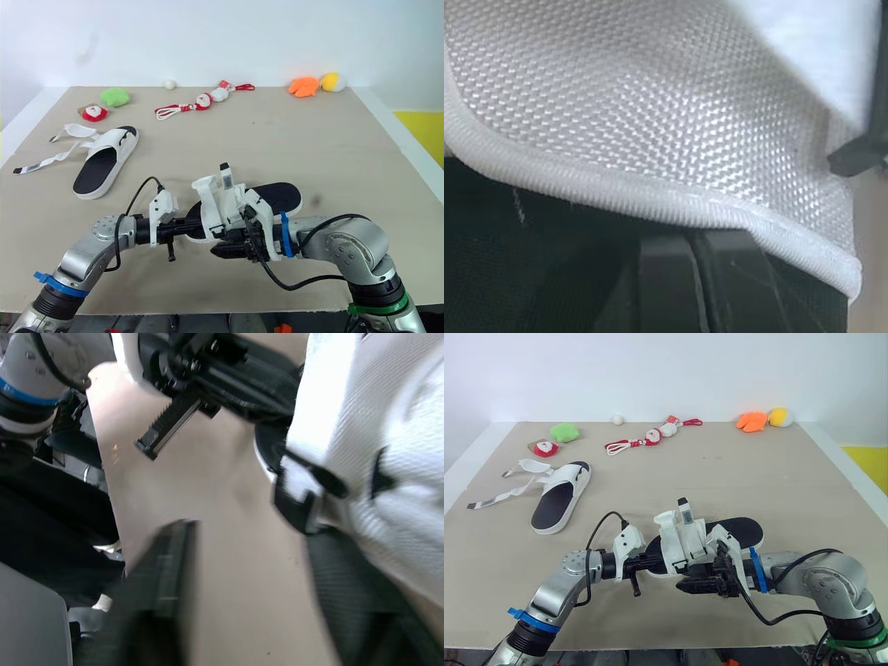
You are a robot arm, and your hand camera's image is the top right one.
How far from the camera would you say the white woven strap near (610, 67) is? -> Its depth is about 10.1 centimeters.
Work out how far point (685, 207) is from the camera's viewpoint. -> Estimated at 8.7 centimeters.
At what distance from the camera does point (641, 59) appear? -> I'd say 10.2 centimeters.
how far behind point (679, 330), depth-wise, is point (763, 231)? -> By about 2.9 centimeters.
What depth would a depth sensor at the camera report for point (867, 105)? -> Roughly 9.8 centimeters from the viewpoint.
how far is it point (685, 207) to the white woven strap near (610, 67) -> Looks like 3.0 centimeters.
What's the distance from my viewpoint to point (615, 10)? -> 10.2 centimeters, roughly.
